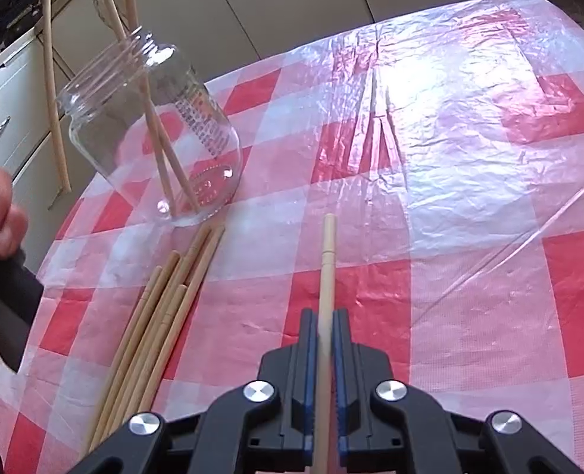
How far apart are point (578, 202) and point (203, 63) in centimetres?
119.5

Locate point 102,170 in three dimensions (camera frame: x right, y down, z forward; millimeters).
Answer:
(-114, -39, 196)

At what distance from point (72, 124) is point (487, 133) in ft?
0.745

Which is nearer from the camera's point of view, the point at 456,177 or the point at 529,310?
the point at 529,310

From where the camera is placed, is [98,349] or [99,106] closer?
[99,106]

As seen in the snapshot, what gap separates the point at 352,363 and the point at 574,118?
0.546 ft

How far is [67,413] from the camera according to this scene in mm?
180

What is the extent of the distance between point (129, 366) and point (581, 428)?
0.678ft

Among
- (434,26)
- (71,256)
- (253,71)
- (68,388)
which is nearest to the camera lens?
(68,388)

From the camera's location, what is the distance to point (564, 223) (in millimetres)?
116

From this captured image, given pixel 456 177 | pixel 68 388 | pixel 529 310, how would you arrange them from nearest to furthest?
pixel 529 310 → pixel 456 177 → pixel 68 388

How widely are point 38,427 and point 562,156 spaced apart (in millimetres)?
350

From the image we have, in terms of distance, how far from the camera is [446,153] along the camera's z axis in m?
0.169

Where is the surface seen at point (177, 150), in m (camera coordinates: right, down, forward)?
(-0.066, -0.049, 0.199)

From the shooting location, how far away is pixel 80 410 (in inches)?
6.98

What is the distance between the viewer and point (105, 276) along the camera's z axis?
24.8cm

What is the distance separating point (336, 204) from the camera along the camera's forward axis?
18.3 centimetres

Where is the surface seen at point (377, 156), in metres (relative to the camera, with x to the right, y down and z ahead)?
(0.046, -0.043, 0.191)

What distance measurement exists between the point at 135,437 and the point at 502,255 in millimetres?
134

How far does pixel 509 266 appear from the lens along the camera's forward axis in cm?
12.0

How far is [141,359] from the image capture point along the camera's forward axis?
6.92 inches

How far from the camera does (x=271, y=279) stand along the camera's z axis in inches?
6.84

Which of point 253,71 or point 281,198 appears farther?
point 253,71
